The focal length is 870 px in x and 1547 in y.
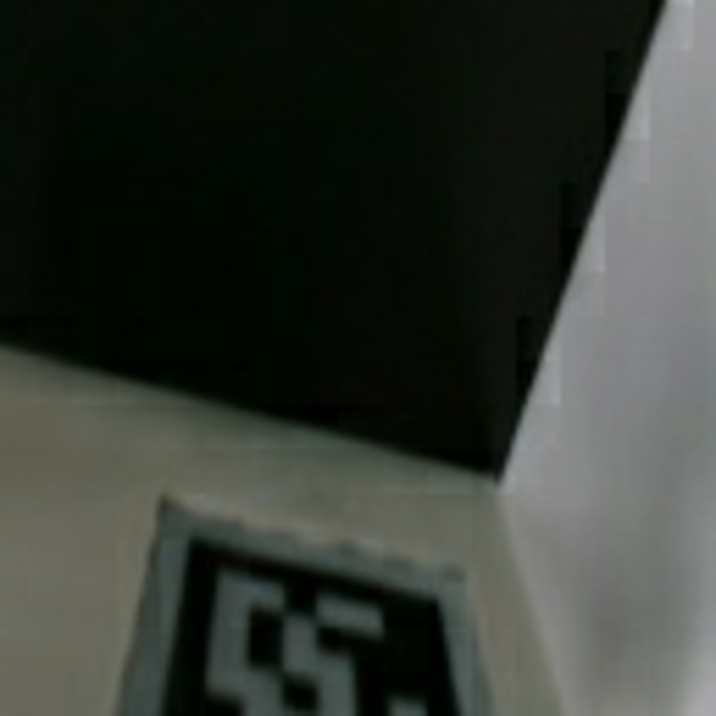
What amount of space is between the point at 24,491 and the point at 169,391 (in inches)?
0.77

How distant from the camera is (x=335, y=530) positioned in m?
0.074

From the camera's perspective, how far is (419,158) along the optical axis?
82mm

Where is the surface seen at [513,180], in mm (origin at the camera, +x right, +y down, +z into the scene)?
(15, -9, 83)

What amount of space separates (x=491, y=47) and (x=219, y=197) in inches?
1.03

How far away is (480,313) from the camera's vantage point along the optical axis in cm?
8.5

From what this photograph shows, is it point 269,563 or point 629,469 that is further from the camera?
point 629,469

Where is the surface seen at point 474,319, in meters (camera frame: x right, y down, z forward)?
(0.011, -0.002, 0.085)

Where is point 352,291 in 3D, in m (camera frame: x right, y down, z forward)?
(-0.001, -0.004, 0.084)

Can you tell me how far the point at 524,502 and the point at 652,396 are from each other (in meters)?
0.014

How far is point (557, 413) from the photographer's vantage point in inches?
3.43

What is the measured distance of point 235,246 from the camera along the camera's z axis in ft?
0.270

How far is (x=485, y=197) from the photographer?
0.083 m

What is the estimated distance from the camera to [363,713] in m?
0.059

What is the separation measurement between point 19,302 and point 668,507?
2.55 inches

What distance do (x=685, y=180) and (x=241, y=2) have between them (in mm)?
42

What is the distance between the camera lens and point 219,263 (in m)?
0.082

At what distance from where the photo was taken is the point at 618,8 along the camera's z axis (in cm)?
8.0

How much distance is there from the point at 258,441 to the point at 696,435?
4.4 centimetres
